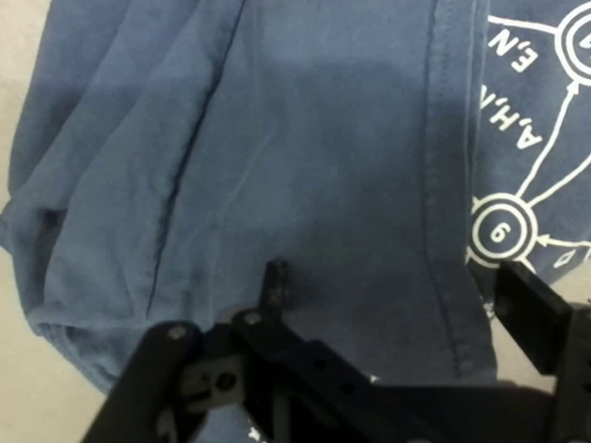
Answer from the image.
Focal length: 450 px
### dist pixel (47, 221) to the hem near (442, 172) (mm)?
Somewhere around 170 millimeters.

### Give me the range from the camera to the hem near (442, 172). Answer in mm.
It's 160 millimeters away.

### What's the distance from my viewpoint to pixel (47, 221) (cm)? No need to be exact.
Somewhere near 20 centimeters.

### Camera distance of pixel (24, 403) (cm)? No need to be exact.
30 centimeters from the camera.

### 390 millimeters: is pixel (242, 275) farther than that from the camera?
No

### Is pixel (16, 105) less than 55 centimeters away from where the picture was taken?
Yes

